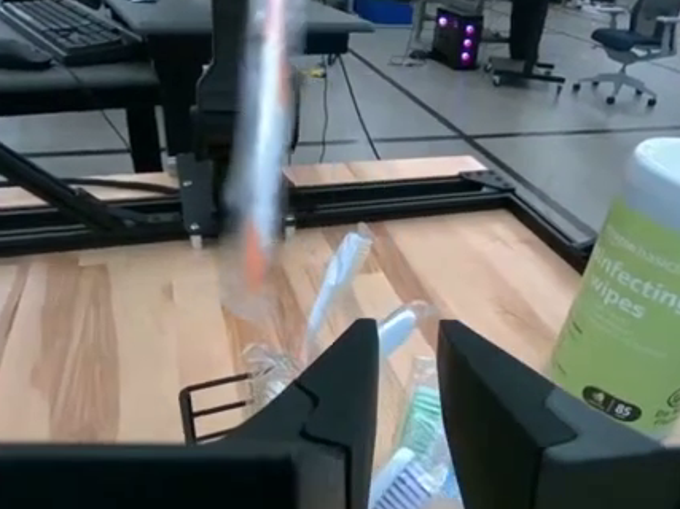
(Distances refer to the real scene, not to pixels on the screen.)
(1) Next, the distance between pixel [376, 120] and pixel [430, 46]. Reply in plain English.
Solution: Measured in 3D, the distance from pixel [376, 120] to pixel [430, 46] is 2.08 m.
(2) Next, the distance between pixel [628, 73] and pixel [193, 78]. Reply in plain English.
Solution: Measured in 3D, the distance from pixel [628, 73] to pixel [193, 78] is 5.31 m.
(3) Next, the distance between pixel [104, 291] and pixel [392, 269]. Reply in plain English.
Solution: Measured in 3D, the distance from pixel [104, 291] to pixel [392, 269] is 0.29 m.
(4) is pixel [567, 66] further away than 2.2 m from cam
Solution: Yes.
